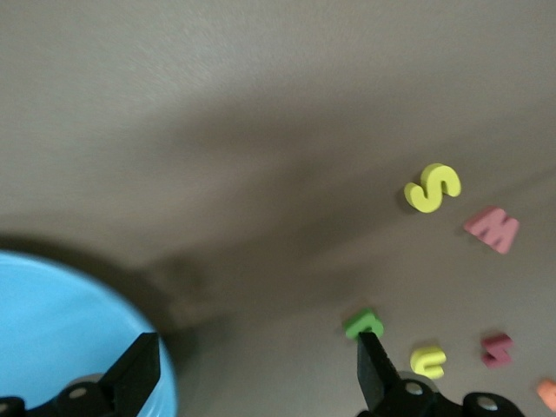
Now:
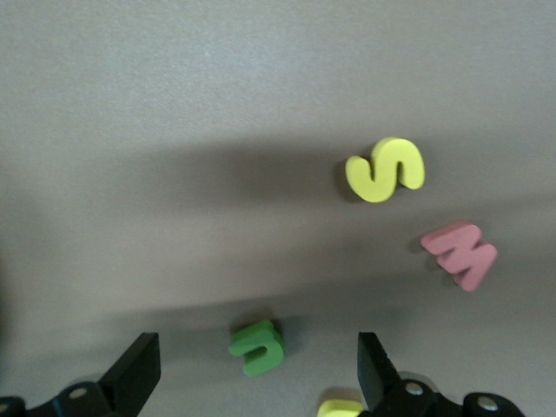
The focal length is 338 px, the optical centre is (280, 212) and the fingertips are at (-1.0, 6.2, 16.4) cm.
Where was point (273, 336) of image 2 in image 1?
[374, 317]
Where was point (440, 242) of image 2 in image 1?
[478, 226]
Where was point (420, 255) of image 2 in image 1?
[465, 237]
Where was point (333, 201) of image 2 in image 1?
[399, 217]
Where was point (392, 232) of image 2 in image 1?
[443, 226]
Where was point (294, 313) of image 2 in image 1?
[384, 299]
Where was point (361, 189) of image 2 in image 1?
[420, 206]
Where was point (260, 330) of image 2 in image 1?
[365, 316]
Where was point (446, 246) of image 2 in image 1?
[483, 227]
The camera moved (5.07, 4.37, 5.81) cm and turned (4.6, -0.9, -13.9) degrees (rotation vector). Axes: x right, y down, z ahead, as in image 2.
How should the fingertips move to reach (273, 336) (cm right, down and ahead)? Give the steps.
Same point in image 1: (374, 317)
Lens distortion: small
Corrected for the turn = (374, 317) rotated by (-4.6, 0.9, 13.9) degrees = (350, 369)
Shift in x = 350 − 273 = 77 px
Pixels from centre = 350 − 280 = 70 px
Depth = (focal length × move right − pixels from centre × move ahead) ÷ shift = (338 × 5.07 − 70 × 5.81) ÷ 77 = (1713.66 − 406.7) ÷ 77 = 1306.96 ÷ 77 = 17.0 cm
Right of the camera = (x − centre x) × depth ÷ focal length = (273 − 280) × 17.0 ÷ 338 = -0.4 cm
Down from the camera = (y − centre y) × depth ÷ focal length = (336 − 212) × 17.0 ÷ 338 = 6.2 cm
From the fingertips = (right, down, depth) − fingertips = (-0.4, 6.2, 17.0) − (-1.0, 6.2, 16.4) = (0.6, 0.0, 0.6) cm
Would closing now pinch that exact spot? yes
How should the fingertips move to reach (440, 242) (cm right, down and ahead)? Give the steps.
Same point in image 1: (478, 226)
Lens distortion: small
Corrected for the turn = (478, 226) rotated by (-4.6, 0.9, 13.9) degrees = (475, 302)
Shift in y = 302 − 242 = 60 px
Pixels from centre = 302 − 212 = 90 px
Depth = (focal length × move down − pixels from centre × move ahead) ÷ shift = (338 × 4.37 − 90 × 5.81) ÷ 60 = (1477.06 − 522.9) ÷ 60 = 954.16 ÷ 60 = 15.9 cm
Right of the camera = (x − centre x) × depth ÷ focal length = (440 − 280) × 15.9 ÷ 338 = 7.5 cm
Down from the camera = (y − centre y) × depth ÷ focal length = (242 − 212) × 15.9 ÷ 338 = 1.4 cm
From the fingertips = (right, down, depth) − fingertips = (7.5, 1.4, 15.9) − (-1.0, 6.2, 16.4) = (8.5, -4.8, -0.5) cm
Would closing now pinch that exact spot? no
